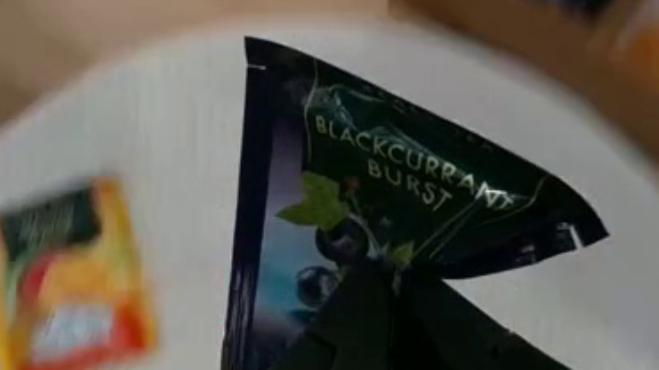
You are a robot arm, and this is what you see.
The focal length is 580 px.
distance the surface at (349, 4) to the black tea sachet near (373, 184) - 0.165 m.
straight-line distance the surface at (358, 59) to the surface at (524, 111) - 0.071 m.
additional distance the surface at (524, 111) beyond the black tea sachet near (373, 184) - 0.123 m.
